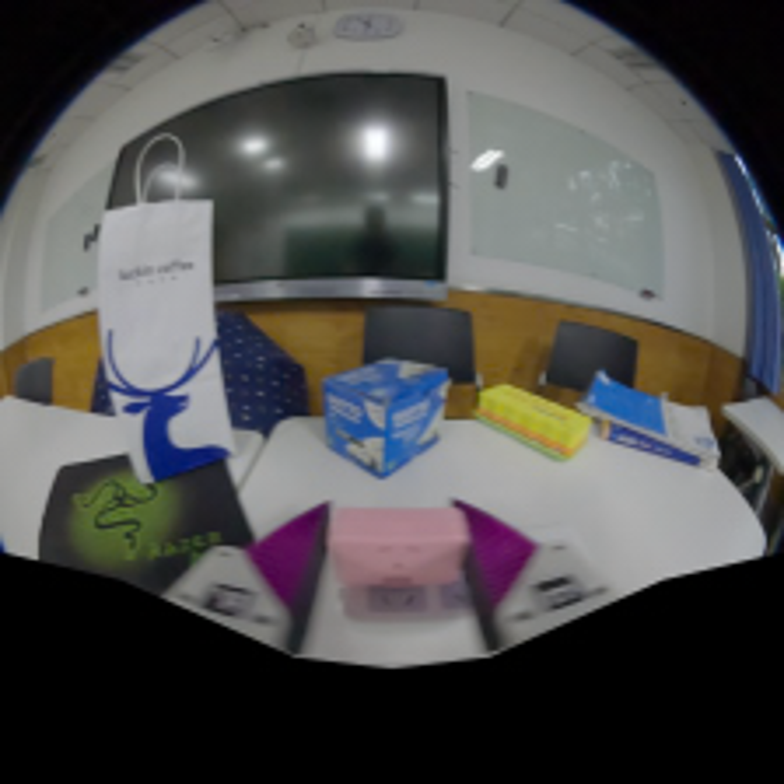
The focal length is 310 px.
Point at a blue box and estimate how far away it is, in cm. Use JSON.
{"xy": [386, 414], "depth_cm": 27.8}
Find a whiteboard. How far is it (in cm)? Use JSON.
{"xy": [572, 201], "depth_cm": 114.8}
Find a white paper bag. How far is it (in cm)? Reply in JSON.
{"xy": [155, 313], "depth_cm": 21.6}
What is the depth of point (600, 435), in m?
0.39
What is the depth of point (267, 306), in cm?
127.3
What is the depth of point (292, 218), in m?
1.05
